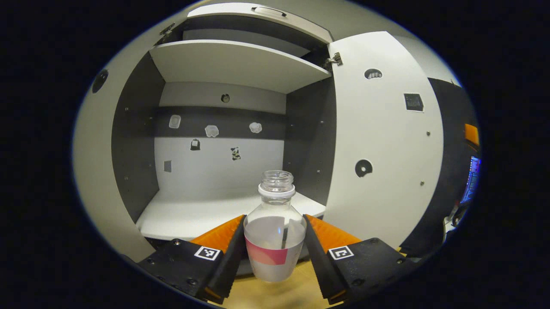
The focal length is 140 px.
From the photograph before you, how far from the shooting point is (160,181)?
0.346m

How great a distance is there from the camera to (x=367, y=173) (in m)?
0.227

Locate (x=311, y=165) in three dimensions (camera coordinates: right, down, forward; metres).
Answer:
(0.112, 0.032, 0.403)

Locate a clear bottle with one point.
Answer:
(275, 227)

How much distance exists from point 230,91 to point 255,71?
129 millimetres

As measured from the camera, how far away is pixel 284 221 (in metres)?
0.102

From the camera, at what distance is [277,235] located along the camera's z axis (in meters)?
0.093

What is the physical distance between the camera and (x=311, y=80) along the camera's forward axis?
0.367 m

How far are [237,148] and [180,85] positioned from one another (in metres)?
0.333

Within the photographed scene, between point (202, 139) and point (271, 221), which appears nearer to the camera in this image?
point (271, 221)

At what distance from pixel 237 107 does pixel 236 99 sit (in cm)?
3.4

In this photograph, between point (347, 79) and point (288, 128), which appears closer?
point (347, 79)

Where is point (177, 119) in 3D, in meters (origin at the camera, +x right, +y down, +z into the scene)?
(-0.309, -0.134, 0.346)

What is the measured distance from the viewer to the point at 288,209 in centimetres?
11.1

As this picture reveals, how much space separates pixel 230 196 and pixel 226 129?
0.244m

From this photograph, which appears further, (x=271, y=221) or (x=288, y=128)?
(x=288, y=128)

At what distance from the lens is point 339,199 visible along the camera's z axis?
0.921 ft

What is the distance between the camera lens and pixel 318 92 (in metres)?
0.362
